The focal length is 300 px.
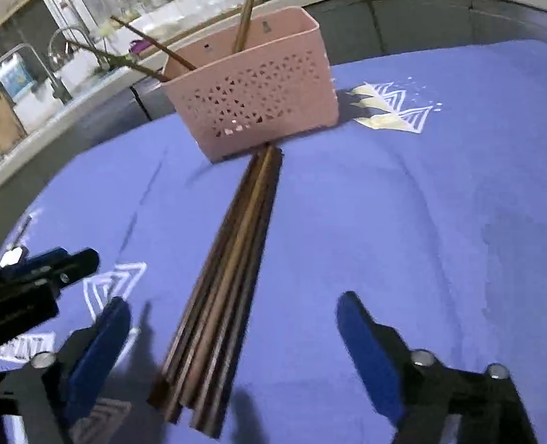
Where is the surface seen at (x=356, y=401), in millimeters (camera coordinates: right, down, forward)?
(46, 91, 130)

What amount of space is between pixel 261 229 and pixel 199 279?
0.060 m

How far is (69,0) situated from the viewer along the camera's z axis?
2.598 feet

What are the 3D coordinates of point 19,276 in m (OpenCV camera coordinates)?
(-0.172, 0.038, 0.147)

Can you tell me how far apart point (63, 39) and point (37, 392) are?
1.437 m

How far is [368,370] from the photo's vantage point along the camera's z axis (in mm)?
83

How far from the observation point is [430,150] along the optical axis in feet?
0.742

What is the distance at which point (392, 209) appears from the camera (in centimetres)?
20.1

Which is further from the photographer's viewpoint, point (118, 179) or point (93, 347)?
point (118, 179)

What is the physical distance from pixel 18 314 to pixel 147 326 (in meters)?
0.113

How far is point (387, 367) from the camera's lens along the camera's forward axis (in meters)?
0.072

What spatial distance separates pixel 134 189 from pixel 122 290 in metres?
0.160

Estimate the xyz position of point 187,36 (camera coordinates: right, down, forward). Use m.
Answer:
(-0.213, -0.497, 0.659)

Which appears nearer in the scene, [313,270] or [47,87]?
[313,270]

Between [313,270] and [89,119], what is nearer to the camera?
[313,270]

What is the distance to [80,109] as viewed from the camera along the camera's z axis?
2.002 ft

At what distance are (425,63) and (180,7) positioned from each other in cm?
104.4

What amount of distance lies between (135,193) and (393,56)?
1.414 ft

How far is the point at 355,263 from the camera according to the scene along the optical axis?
0.602 ft

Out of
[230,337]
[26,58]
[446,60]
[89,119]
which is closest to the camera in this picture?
[230,337]

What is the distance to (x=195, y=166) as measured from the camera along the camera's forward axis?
1.073 feet

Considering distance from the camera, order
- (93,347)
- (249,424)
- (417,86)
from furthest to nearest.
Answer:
(417,86), (249,424), (93,347)

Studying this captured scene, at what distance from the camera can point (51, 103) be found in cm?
94.1
